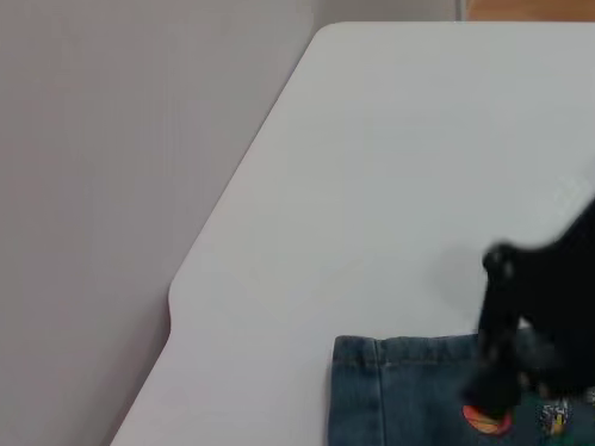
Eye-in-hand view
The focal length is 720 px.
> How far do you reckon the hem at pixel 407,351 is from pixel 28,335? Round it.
Approx. 24 centimeters.
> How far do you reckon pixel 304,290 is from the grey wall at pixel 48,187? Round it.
Approx. 20 centimeters.
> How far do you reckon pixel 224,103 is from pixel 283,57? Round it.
Approx. 12 centimeters.
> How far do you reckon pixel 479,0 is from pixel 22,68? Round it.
Approx. 200 centimeters.
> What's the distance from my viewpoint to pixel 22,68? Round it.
Approx. 40 centimeters.
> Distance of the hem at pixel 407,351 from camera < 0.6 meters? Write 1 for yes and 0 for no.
1
